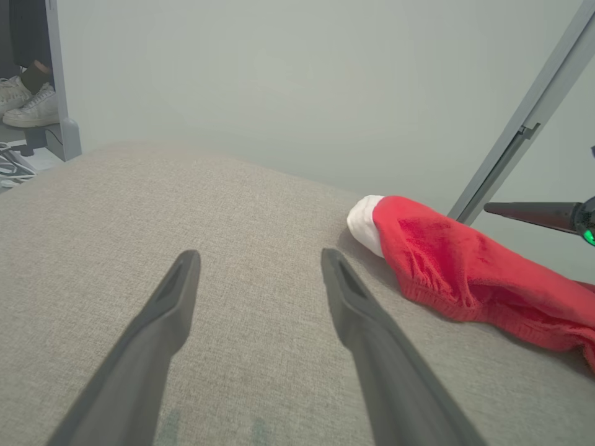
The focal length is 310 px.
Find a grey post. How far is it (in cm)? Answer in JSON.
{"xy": [538, 105], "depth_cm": 57.4}
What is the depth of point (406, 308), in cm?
25.0
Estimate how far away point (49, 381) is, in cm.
16.1
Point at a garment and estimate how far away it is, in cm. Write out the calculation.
Location: (458, 279)
Edges: (505, 331), (534, 262)
Size in pixels = sqrt((534 - 505)^2 + (331 - 262)^2) = 75 px
Physical size: about 6.0 cm
Depth = focal length * physical size / size in pixels = 310 * 6.0 / 75 = 24.8 cm
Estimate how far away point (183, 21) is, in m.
0.569
